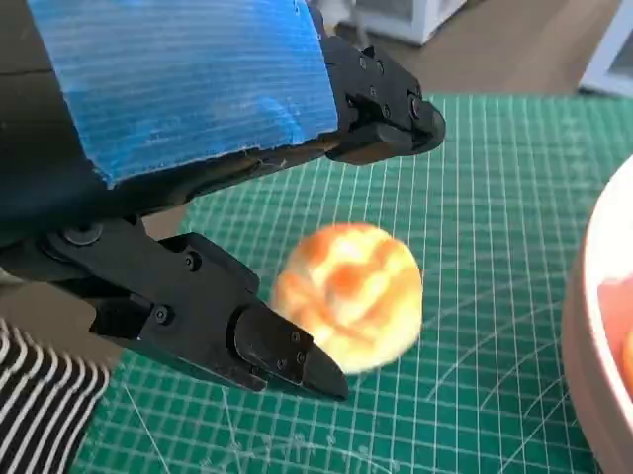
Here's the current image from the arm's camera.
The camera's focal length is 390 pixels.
Which is farther from the spot the photo was taken from, the spot at pixel (518, 125) or the spot at pixel (497, 344)? Answer: the spot at pixel (518, 125)
Compute the depth of the bun at (348, 292) in camera coordinates. Give it in m. No need to be exact. Answer: 0.18 m
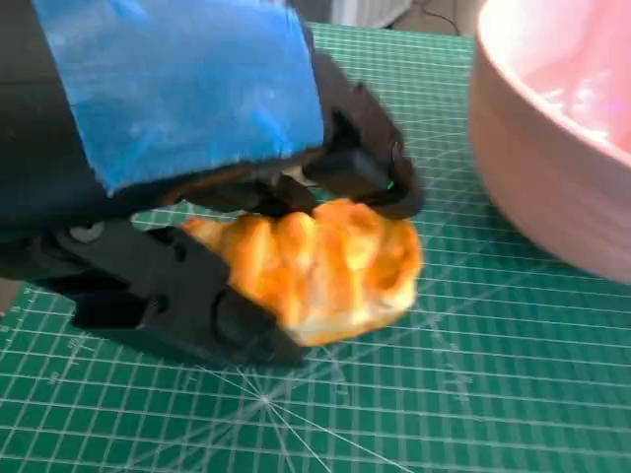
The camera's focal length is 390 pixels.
Which is farther from the spot the photo was taken from, the spot at pixel (326, 216) or the bowl at (551, 149)? Answer: the spot at pixel (326, 216)
Compute the depth of the bread at (315, 267) in camera coordinates. Give it in m. No need to be exact. Answer: 0.16 m
